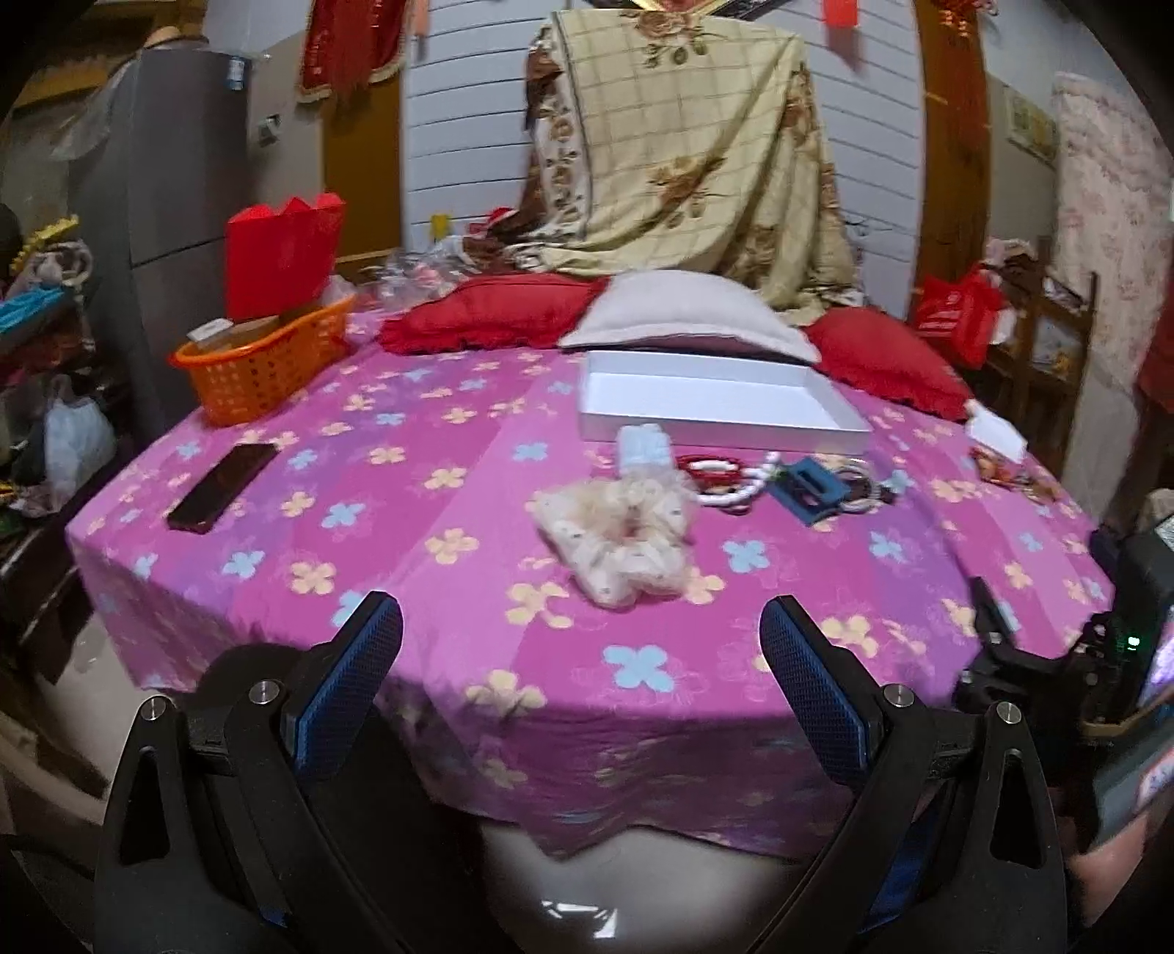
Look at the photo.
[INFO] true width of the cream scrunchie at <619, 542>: 9.5 centimetres
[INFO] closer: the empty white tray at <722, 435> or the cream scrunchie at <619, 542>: The cream scrunchie
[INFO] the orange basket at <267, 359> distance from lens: 49.5 centimetres
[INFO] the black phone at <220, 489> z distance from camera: 37.6 centimetres
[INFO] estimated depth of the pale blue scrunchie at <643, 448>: 39.0 centimetres
